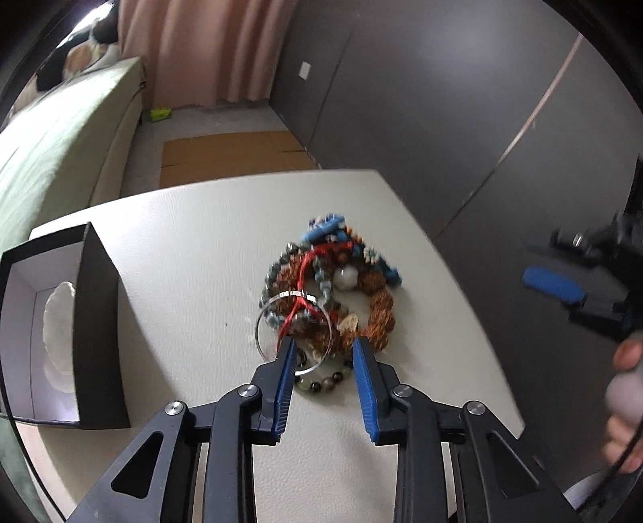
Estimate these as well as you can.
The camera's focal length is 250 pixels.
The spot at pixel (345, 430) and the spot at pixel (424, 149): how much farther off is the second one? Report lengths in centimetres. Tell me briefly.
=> Approximately 42.1 centimeters.
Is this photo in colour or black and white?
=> Colour
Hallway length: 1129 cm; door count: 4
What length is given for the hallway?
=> 1129 cm
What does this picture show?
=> A black gripper with blue-tipped fingers faces a pile of beaded bracelets and a silver bangle on a white table, with an open box on the left and a bed in the background.
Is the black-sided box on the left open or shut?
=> Open
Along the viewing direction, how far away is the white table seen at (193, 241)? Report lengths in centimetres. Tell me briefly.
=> Maybe 17.8 centimeters.
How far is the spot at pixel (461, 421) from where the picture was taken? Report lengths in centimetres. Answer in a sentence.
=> The spot at pixel (461, 421) sits about 6.3 centimeters away.
